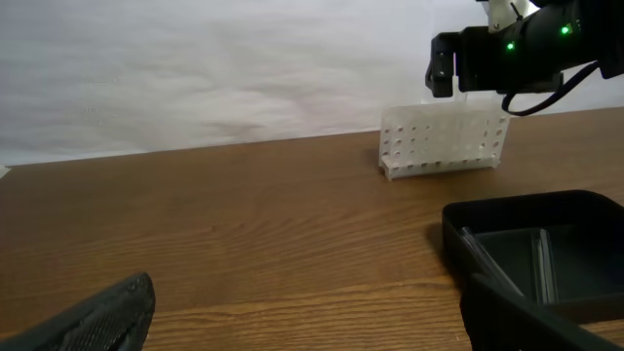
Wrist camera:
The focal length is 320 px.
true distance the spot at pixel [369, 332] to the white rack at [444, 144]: 12 inches
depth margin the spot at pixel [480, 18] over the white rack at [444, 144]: 4 inches
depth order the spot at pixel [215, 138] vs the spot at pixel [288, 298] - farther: The spot at pixel [215, 138]
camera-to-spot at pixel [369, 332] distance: 10 inches
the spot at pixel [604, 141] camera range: 21 inches
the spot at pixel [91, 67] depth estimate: 21 inches
